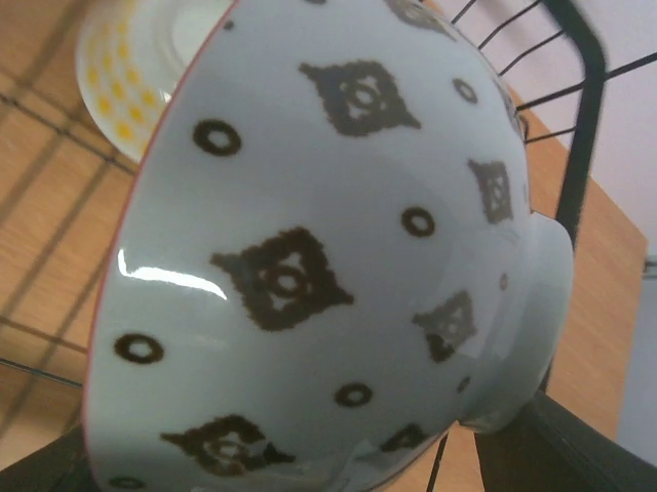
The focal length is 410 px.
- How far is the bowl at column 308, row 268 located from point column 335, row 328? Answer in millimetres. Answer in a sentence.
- In the real scene, the bowl at column 308, row 268 and point column 335, row 328 are separated by 9 mm, point to point.
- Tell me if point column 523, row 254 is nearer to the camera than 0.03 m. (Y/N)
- N
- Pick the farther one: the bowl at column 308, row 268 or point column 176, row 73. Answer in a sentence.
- Of the bowl at column 308, row 268 and point column 176, row 73, the one with the larger depth is point column 176, row 73.
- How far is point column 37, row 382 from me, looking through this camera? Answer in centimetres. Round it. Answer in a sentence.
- From where the picture was taken, point column 37, row 382 is about 21 cm away.
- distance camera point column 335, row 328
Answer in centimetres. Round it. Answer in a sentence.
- The depth of point column 335, row 328 is 5 cm.
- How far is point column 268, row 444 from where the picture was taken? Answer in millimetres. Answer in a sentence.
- The range from the camera to point column 268, row 444 is 56 mm.
